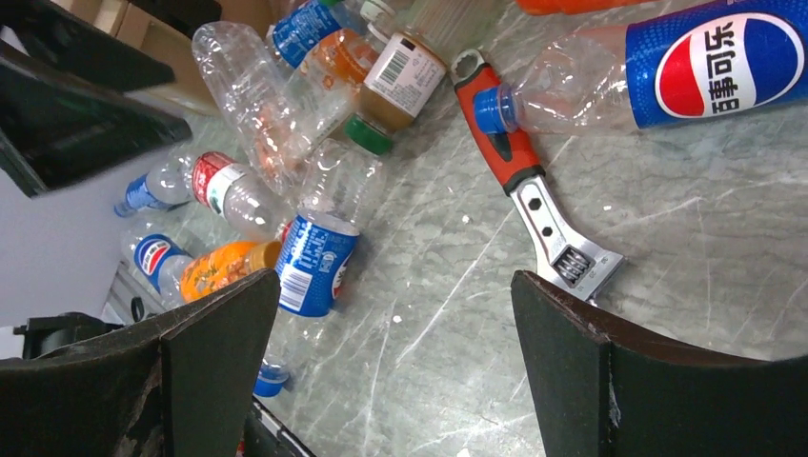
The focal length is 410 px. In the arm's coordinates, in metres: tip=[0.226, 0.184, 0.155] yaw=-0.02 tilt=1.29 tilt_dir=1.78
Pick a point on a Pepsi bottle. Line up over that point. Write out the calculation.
Pepsi bottle: pixel (705, 62)
Where the gripper would land: (546, 317)
Gap right in the image ≈ 0.107 m
Gap up in the image ≈ 0.100 m
Image right, in the arm's axes = (cos(yaw), sin(yaw)) = (cos(-0.02), sin(-0.02)) = (1.000, -0.020)
Image up, in the arm's axes = (-sin(yaw), cos(yaw)) = (0.020, 1.000)
Move = gap right · image right + gap up · image up = 0.107 · (1.000, -0.020) + 0.100 · (0.020, 1.000) = (0.109, 0.098) m
New position = tip + move = (0.226, 0.184) + (0.109, 0.098) = (0.335, 0.282) m
Length of the move = √(0.109² + 0.098²) = 0.147 m
Lined up already (within 0.02 m)? 0.147 ≥ 0.02, so no
